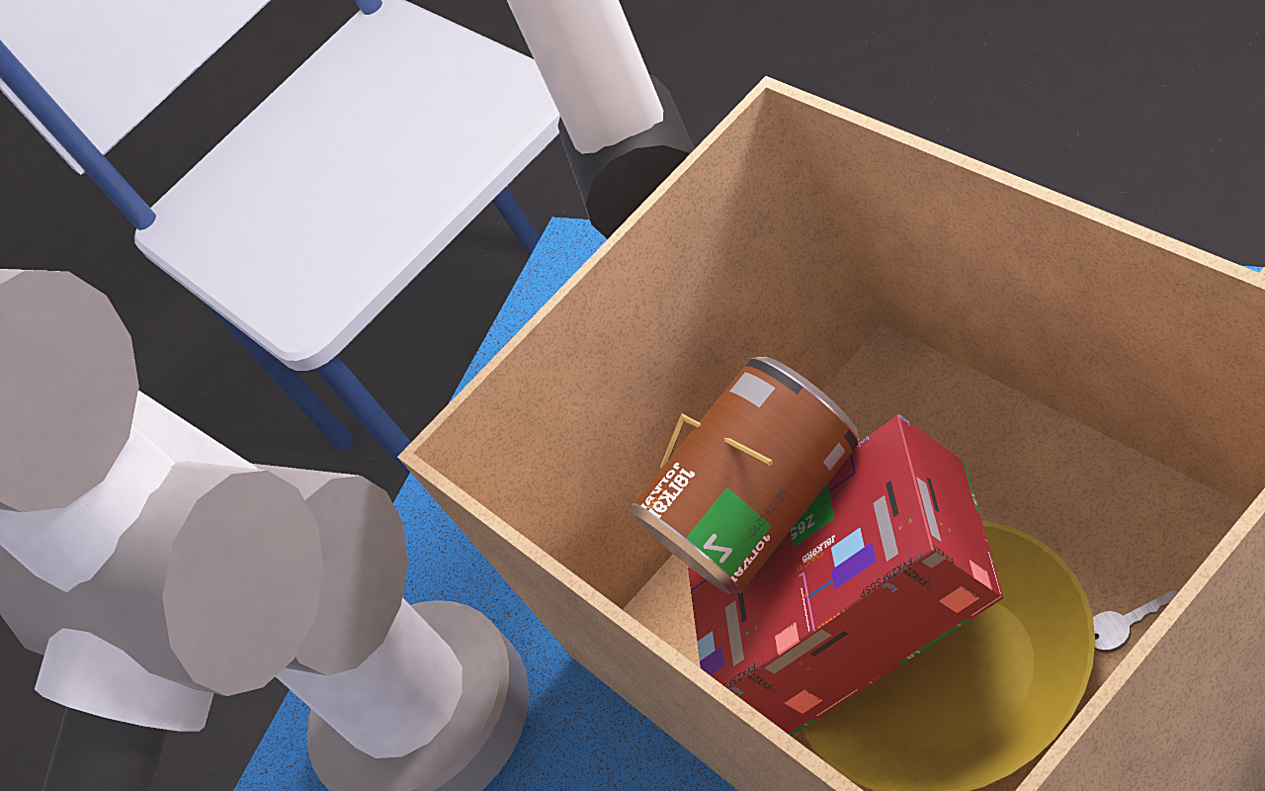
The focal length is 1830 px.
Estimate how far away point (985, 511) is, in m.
1.066
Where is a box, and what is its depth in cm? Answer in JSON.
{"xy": [853, 582], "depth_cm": 93.3}
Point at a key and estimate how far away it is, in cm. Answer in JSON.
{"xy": [1121, 625], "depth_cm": 98.3}
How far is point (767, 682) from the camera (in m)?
0.965
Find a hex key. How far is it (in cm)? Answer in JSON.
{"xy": [726, 440], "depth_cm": 95.1}
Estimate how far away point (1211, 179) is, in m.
2.145
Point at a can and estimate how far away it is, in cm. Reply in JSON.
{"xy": [738, 491], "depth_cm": 94.3}
